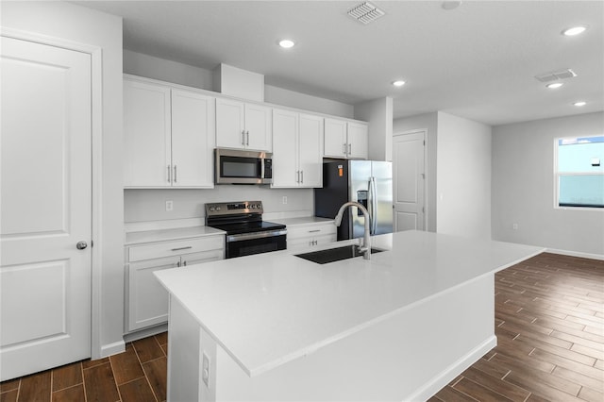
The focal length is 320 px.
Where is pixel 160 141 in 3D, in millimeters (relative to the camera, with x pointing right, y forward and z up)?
(-1304, 2980, 554)

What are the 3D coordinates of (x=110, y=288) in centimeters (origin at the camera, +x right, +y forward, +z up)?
(-146, 246, -66)

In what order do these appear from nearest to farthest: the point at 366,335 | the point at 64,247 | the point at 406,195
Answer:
1. the point at 366,335
2. the point at 64,247
3. the point at 406,195

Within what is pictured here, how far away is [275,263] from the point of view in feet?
6.02

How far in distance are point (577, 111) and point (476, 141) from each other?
63.3 inches

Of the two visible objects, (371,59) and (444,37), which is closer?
(444,37)

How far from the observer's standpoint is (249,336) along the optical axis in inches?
38.1

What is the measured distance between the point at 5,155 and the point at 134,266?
1141 mm

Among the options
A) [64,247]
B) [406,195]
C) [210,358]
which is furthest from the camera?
[406,195]

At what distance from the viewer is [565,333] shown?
9.50 ft

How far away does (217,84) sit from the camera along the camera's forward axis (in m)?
3.55

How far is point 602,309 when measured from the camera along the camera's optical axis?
348cm

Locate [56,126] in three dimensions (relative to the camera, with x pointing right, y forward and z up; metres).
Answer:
(-1.71, 2.24, 0.52)

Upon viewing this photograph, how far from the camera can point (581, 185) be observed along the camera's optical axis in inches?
233

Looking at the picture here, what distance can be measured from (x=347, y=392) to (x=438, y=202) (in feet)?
15.2

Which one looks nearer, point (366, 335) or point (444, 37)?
point (366, 335)

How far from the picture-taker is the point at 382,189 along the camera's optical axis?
178 inches

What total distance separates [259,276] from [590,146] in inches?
275

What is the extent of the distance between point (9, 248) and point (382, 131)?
4317 mm

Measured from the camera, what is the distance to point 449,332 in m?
2.18

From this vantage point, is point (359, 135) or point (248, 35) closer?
point (248, 35)

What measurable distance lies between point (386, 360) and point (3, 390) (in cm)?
239

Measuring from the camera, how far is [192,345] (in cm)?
140
